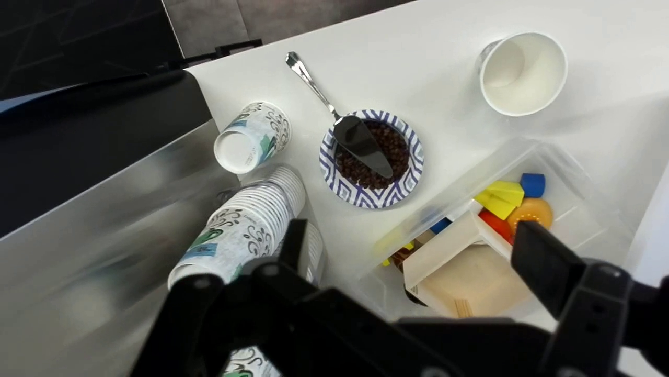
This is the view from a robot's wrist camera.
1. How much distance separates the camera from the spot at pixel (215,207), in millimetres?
572
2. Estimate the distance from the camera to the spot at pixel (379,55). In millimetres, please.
524
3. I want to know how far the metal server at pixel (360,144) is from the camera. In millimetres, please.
540
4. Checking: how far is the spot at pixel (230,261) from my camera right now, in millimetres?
389
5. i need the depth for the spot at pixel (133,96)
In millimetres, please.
453
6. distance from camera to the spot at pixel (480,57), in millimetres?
482
